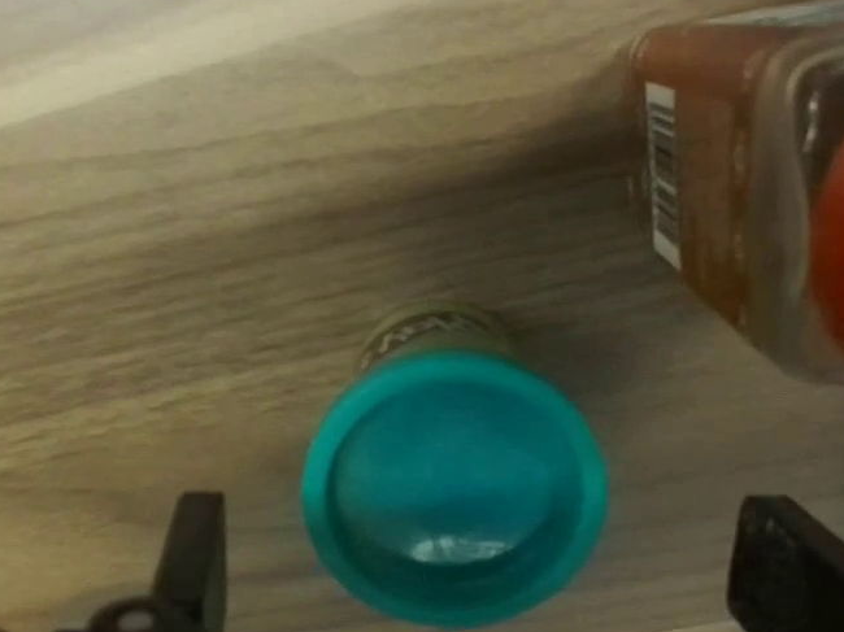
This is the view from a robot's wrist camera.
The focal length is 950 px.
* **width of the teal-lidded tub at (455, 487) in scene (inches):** 2.0
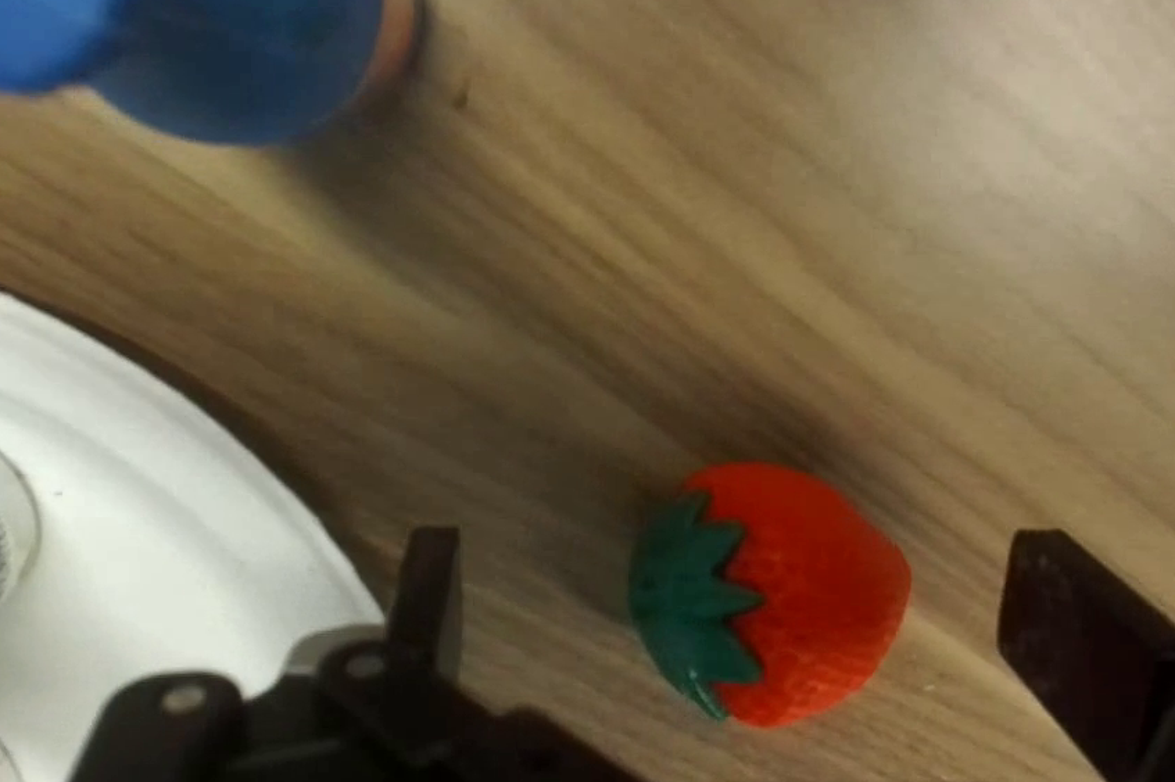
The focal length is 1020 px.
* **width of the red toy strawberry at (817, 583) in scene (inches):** 1.7
